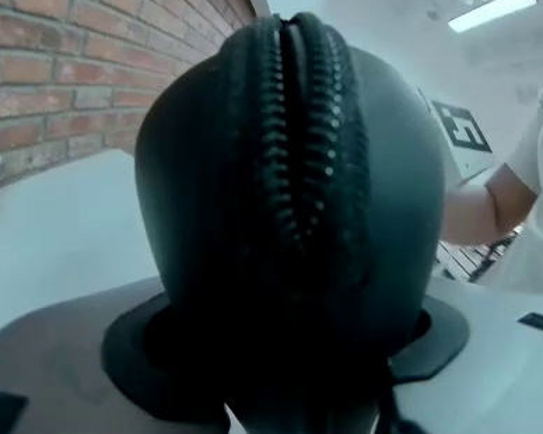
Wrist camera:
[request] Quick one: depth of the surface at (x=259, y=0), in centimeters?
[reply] Roughly 57.5 cm from the viewpoint.
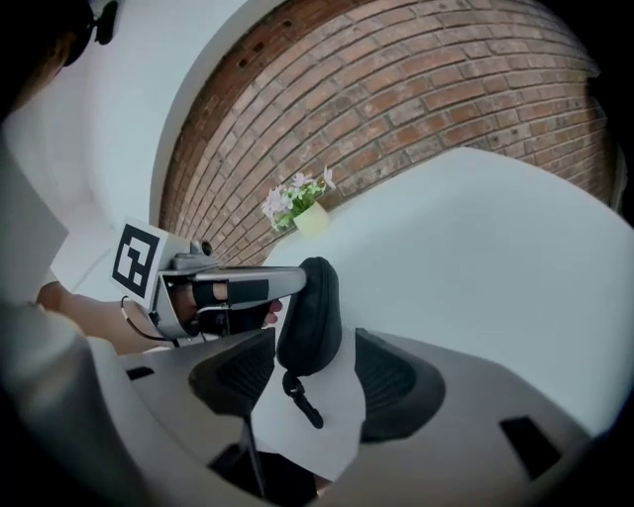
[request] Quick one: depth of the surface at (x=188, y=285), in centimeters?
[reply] Roughly 10.1 cm from the viewpoint.
